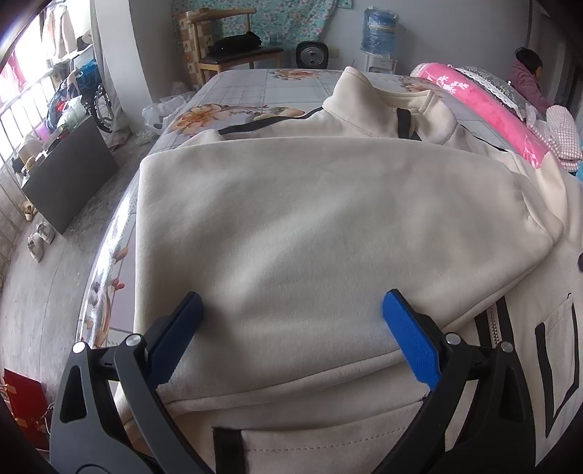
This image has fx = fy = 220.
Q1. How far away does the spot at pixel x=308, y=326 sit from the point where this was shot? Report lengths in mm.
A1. 104 millimeters

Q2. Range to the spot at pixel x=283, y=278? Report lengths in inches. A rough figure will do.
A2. 5 inches

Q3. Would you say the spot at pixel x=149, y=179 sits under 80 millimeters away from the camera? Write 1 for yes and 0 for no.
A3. 0

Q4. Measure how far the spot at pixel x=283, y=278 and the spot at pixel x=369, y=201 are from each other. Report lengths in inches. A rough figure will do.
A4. 3 inches

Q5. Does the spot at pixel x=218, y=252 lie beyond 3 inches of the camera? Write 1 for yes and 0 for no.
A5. 1

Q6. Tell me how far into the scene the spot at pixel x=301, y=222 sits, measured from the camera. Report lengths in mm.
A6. 139 millimeters

